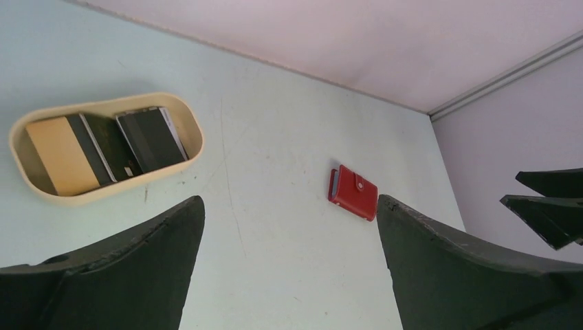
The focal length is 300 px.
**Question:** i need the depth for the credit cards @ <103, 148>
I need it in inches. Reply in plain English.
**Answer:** The scene depth at the credit cards @ <103, 148> is 13.0 inches.

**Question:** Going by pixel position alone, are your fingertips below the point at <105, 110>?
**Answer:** Yes.

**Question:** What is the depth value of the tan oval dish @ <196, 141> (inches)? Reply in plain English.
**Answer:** The tan oval dish @ <196, 141> has a depth from the camera of 15.5 inches.

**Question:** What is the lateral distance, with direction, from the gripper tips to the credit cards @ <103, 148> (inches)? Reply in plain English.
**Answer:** Measured left/right from the fingertips, the credit cards @ <103, 148> sit 8.3 inches to the left.

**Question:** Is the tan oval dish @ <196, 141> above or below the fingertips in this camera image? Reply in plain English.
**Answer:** In the camera image, the tan oval dish @ <196, 141> is above the fingertips.

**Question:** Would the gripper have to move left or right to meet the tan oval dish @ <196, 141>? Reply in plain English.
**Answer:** To line up with the tan oval dish @ <196, 141>, the gripper must shift left.

